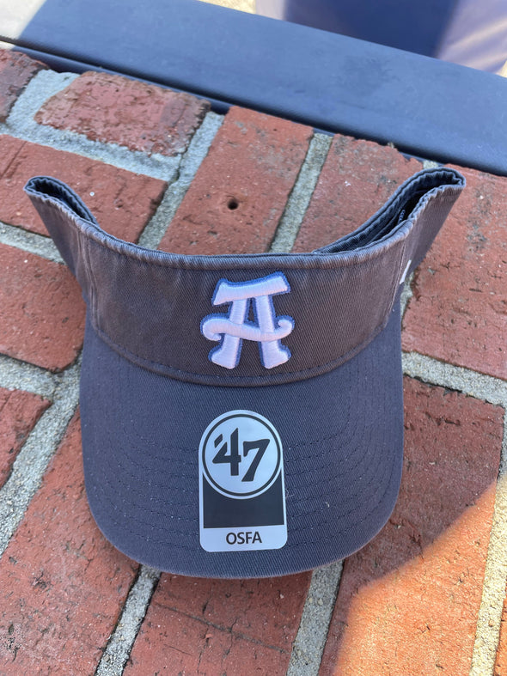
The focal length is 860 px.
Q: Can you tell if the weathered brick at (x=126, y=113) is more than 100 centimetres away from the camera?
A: No
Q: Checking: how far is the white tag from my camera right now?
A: Roughly 43.4 centimetres
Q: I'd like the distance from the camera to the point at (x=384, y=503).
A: Roughly 45.4 centimetres
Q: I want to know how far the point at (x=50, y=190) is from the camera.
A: Roughly 49.9 centimetres
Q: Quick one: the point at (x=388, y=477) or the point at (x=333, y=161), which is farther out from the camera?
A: The point at (x=333, y=161)
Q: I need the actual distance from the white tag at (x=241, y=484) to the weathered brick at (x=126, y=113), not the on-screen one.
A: Roughly 29.8 centimetres
